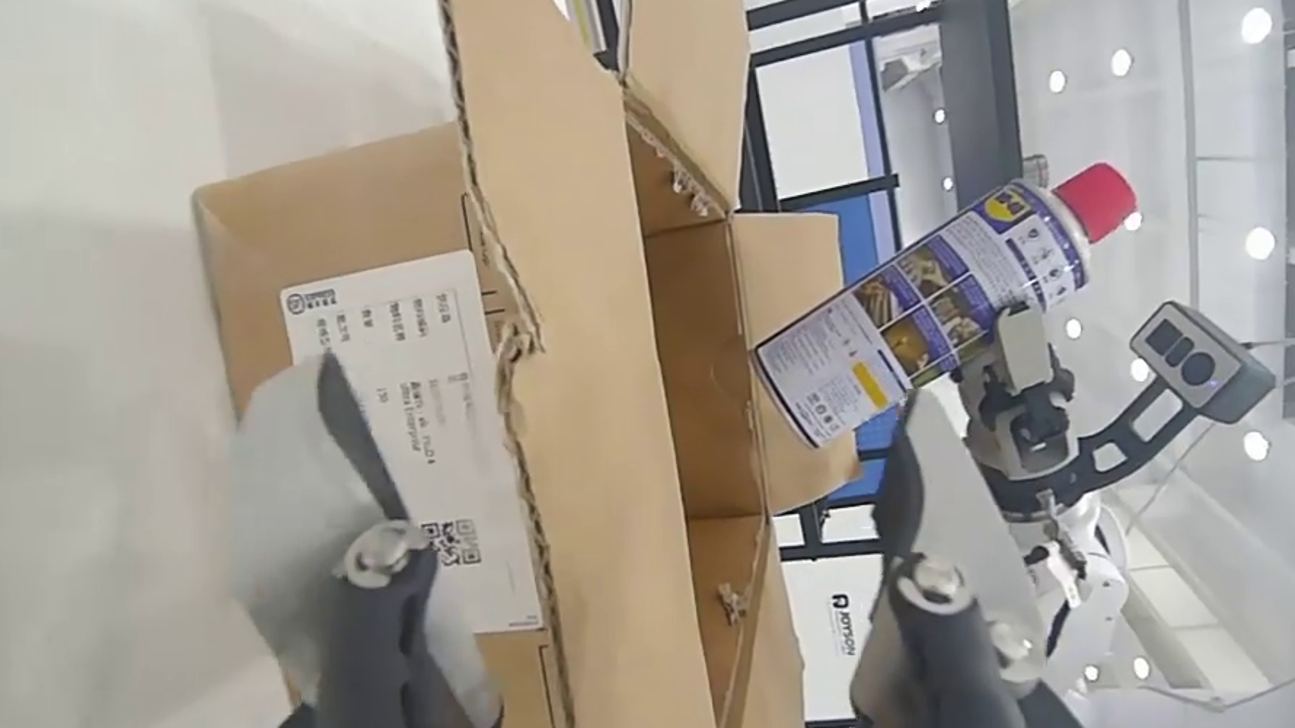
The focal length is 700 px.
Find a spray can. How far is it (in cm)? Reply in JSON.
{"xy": [925, 310], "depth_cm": 33.3}
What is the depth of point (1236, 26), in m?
4.34
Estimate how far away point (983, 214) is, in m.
0.33
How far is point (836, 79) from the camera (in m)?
2.75
